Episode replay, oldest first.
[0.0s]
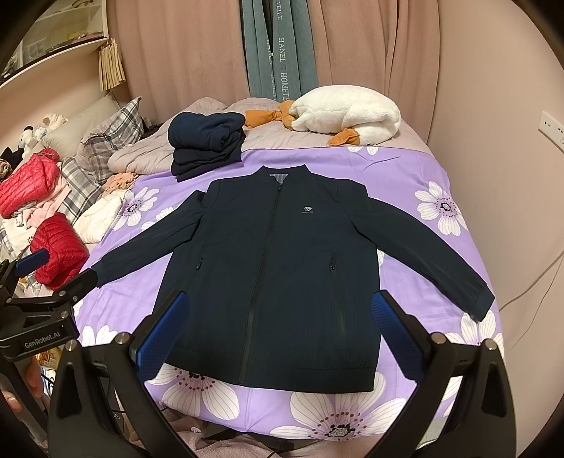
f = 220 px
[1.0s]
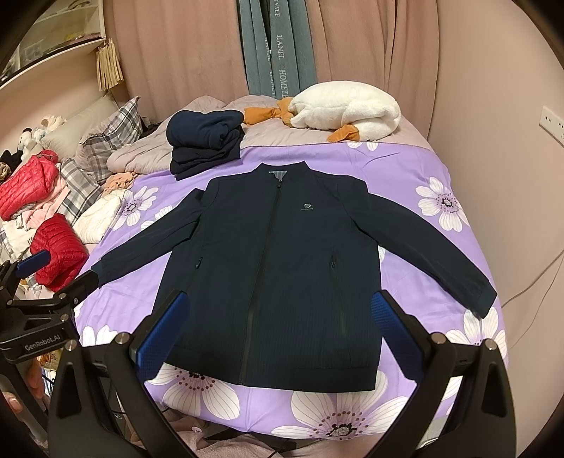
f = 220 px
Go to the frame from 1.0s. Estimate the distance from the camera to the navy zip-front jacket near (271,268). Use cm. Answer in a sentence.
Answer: Along the camera's viewing axis, the navy zip-front jacket near (271,268) is 46.8 cm out.
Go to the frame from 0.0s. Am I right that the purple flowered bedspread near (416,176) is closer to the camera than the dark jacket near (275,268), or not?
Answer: No
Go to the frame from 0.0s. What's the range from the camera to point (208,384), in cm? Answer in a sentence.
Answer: From the lens, point (208,384) is about 31.1 cm away.
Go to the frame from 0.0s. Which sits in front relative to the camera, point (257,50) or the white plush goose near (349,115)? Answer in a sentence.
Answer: For point (257,50) versus the white plush goose near (349,115), closer to the camera is the white plush goose near (349,115).
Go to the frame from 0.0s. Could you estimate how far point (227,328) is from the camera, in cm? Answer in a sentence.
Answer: Seen from the camera, point (227,328) lies at a depth of 38.1 cm.
